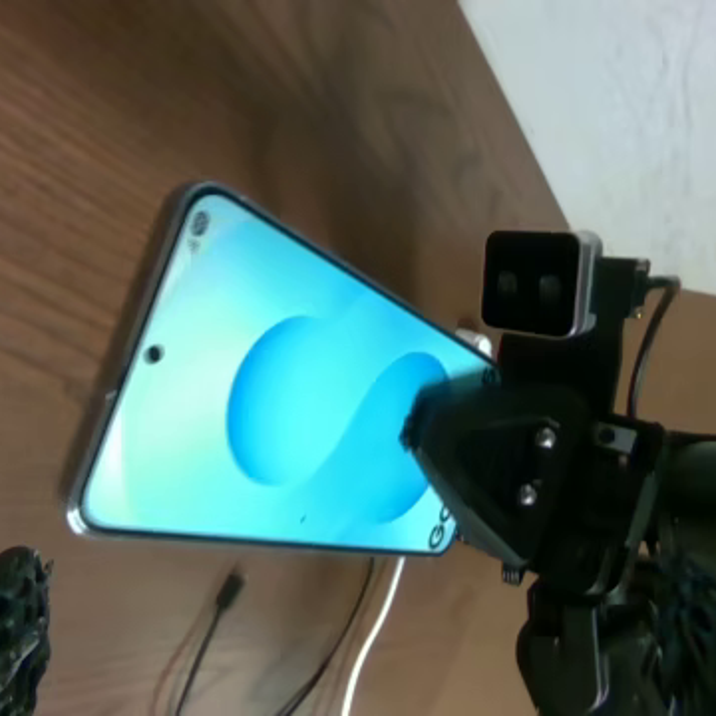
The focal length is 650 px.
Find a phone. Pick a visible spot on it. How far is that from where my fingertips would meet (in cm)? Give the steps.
Where the fingertips would meet: pixel (342, 588), depth ~ 9.5 cm
Phone: pixel (275, 360), depth ~ 13.9 cm
Ahead = object depth - fingertip depth = 13.9 - 9.5 = 4.4 cm
Right of the fingertips ~ -1.5 cm
Down from the fingertips ~ -3.3 cm
Distance = sqrt(ahead**2 + right**2 + down**2) = sqrt(4.4**2 + (-1.5)**2 + (-3.3)**2) = 5.7 cm
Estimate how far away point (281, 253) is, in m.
0.133
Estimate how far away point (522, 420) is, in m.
0.206
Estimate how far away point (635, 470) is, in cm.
22.6
